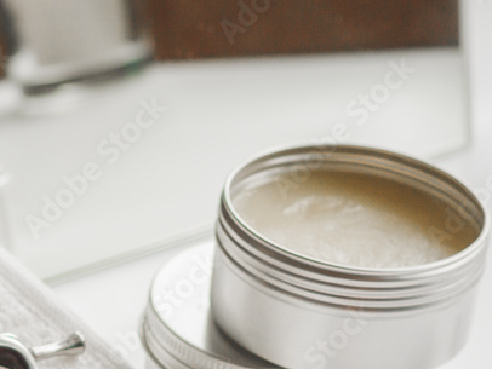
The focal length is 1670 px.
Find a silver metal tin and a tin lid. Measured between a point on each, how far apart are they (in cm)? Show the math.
Silver metal tin: pixel (347, 295), depth ≈ 47.8 cm
Tin lid: pixel (221, 353), depth ≈ 53.0 cm
Gap across the image ≈ 3.4 cm
Depth gap = 53.0 - 47.8 = 5.2 cm
Straight-line distance = sqrt(gap across the image^2 + depth gap^2) = sqrt(3.4^2 + 5.2^2) = 6.2 cm
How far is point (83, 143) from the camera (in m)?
0.686
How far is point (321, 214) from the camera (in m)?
0.538
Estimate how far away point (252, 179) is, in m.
0.538
